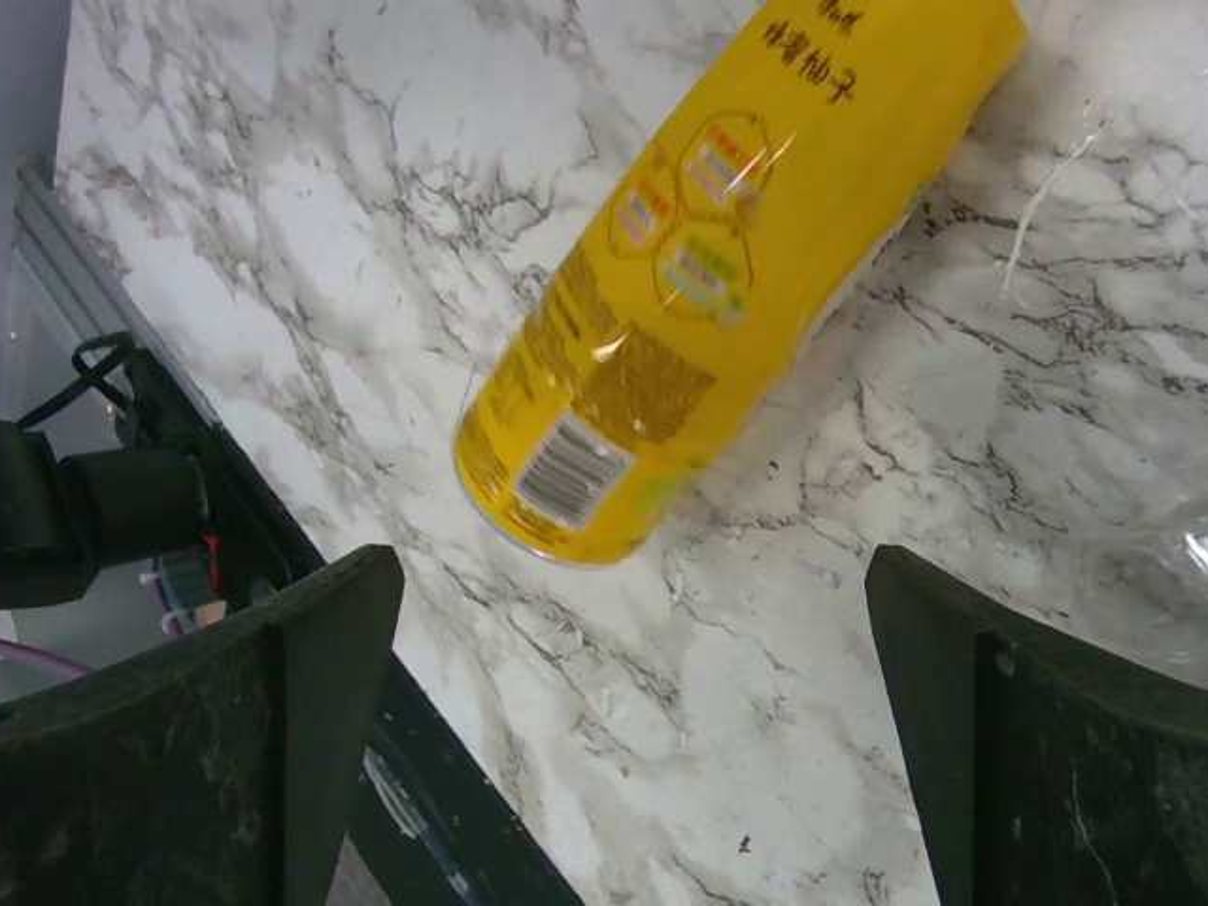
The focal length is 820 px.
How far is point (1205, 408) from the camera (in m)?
0.184
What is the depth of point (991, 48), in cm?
16.5
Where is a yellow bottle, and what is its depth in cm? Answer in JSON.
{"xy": [786, 165], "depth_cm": 17.0}
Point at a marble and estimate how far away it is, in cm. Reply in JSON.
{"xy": [1163, 278], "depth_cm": 18.4}
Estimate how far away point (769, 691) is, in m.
0.266
